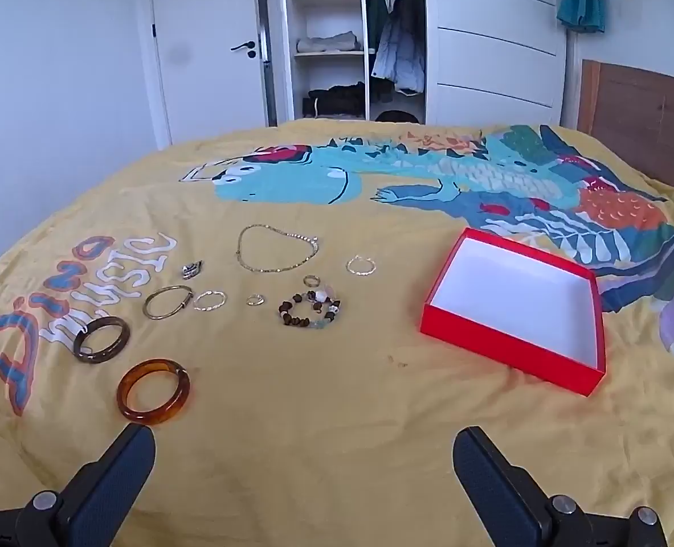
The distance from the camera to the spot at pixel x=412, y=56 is 145.7 cm.
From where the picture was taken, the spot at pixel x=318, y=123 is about 127.1 cm away.
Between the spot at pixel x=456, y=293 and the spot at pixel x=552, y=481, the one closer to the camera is the spot at pixel x=552, y=481.
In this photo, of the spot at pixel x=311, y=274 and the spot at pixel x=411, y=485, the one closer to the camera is the spot at pixel x=411, y=485.
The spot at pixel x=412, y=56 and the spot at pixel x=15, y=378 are 184.0 cm apart.
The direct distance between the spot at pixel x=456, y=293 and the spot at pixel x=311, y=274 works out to 18.5 cm.
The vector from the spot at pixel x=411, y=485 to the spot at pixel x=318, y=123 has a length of 128.6 cm.
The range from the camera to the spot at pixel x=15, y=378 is 27.5 cm.
